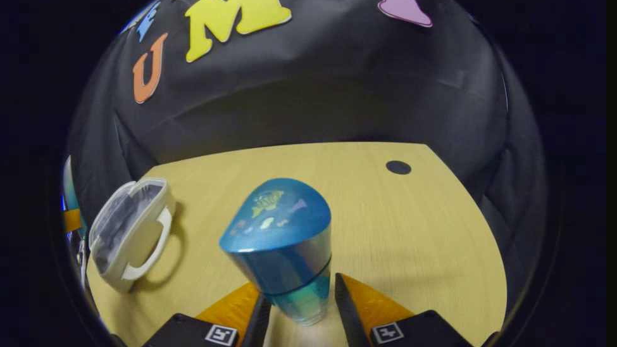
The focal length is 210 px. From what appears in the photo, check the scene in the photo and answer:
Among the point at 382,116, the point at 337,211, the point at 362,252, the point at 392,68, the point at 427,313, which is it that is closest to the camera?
the point at 427,313

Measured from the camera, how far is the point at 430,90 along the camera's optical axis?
0.398m

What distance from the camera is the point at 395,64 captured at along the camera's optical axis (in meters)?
0.379

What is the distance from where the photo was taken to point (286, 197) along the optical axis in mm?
82

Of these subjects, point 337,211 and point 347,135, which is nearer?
point 337,211

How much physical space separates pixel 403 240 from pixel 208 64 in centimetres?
64.7

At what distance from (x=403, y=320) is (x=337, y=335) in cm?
11.3

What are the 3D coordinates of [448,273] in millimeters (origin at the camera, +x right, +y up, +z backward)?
(165, -123, -160)

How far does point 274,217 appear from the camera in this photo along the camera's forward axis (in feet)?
0.238

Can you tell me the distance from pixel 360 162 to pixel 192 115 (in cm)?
53.7

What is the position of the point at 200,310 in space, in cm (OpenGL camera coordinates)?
(-13.1, -18.2, -15.9)

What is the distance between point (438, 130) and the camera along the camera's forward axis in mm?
454

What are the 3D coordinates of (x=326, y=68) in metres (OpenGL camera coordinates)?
(0.043, 0.282, -0.412)

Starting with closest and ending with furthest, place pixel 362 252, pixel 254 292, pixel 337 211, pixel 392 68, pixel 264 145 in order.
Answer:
1. pixel 254 292
2. pixel 362 252
3. pixel 337 211
4. pixel 392 68
5. pixel 264 145

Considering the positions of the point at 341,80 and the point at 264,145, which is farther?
the point at 264,145

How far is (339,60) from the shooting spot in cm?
39.4

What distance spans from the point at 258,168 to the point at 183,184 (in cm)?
22.0

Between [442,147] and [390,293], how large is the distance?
491mm

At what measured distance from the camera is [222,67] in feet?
1.443

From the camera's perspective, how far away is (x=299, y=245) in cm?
6.8

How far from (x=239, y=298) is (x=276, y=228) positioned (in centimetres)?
8.1

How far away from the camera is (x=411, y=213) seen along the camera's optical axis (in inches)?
10.25
